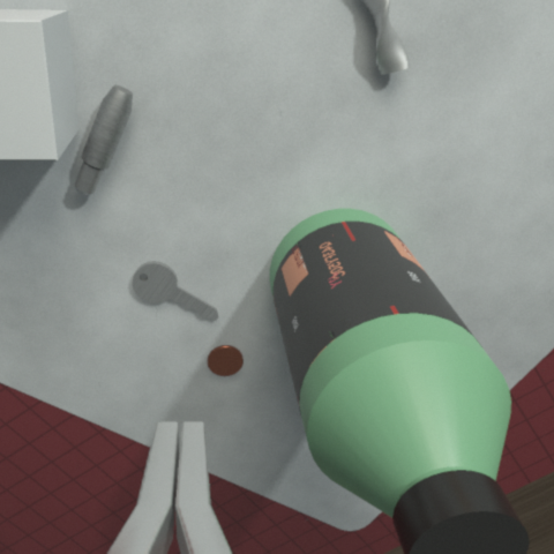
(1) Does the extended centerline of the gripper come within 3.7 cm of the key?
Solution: yes
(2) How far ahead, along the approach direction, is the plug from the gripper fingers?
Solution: about 10.2 cm
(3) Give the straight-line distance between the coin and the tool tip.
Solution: about 13.1 cm
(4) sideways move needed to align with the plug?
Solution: 3.4 cm to the left
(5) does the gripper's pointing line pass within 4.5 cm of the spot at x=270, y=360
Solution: no
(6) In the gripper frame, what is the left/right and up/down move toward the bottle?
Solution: 6.0 cm to the right and 1.5 cm up
